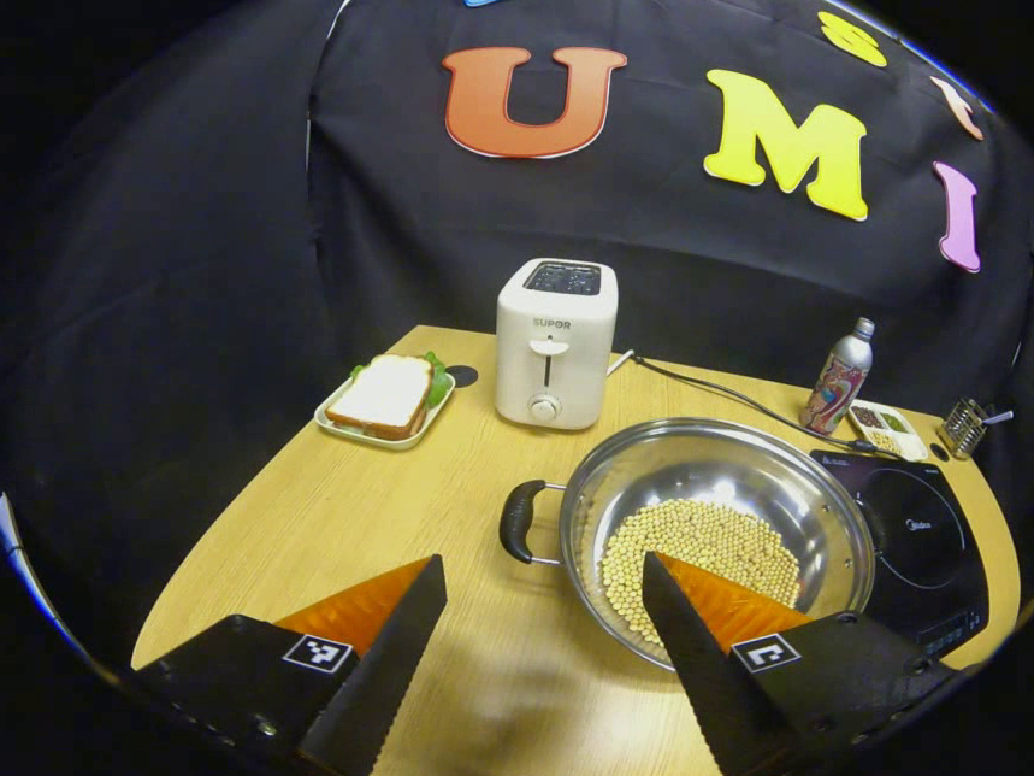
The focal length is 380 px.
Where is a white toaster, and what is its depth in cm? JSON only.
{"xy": [557, 305], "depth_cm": 34.4}
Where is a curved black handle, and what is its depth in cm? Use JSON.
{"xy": [520, 500], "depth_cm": 24.8}
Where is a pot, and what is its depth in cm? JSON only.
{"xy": [675, 458], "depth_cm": 32.4}
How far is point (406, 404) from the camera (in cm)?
37.8
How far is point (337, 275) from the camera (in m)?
0.60
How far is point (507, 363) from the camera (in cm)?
37.3
